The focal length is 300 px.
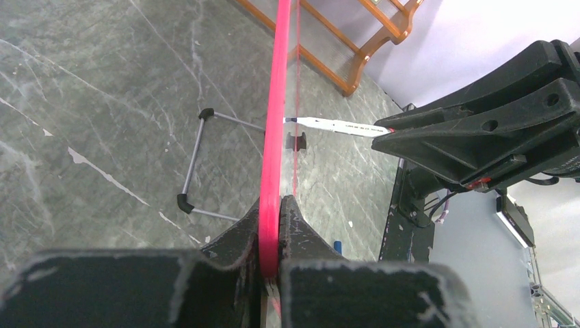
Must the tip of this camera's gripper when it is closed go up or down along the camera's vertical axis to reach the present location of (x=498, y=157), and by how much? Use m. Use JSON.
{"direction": "up", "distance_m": 0.023}

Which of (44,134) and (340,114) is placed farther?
(340,114)

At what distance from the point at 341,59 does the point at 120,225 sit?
0.58 metres

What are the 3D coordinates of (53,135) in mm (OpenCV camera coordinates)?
(-244, -31, 302)

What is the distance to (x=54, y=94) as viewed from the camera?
318mm

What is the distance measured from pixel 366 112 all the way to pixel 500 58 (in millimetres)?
337

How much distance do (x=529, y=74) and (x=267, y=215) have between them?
19.9 cm

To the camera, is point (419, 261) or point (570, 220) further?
point (570, 220)

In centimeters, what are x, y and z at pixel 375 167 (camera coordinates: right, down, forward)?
(17.6, 0.4, 59.9)

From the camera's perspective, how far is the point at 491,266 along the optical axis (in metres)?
0.69

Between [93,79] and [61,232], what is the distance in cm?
18.4

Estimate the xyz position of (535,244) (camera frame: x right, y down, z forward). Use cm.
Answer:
(73.5, 23.6, 87.1)

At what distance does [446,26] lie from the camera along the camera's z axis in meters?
0.67

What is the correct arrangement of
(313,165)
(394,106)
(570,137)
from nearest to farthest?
(570,137), (313,165), (394,106)

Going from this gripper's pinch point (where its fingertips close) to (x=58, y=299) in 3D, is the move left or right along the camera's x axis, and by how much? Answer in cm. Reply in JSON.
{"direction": "left", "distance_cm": 1.9}

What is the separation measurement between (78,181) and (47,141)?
0.05 meters

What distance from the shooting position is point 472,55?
689 millimetres

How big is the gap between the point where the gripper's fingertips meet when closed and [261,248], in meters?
0.06

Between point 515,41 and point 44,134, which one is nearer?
point 44,134

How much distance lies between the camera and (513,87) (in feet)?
0.64

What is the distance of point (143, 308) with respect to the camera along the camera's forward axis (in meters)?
0.03

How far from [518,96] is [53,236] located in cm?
39.5

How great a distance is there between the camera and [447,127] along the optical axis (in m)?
0.21

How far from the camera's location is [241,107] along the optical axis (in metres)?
0.46

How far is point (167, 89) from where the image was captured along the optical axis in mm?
401

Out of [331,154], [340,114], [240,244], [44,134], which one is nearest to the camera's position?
[240,244]

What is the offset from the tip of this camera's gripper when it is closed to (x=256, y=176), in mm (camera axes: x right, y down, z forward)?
(-41, -2, 273)
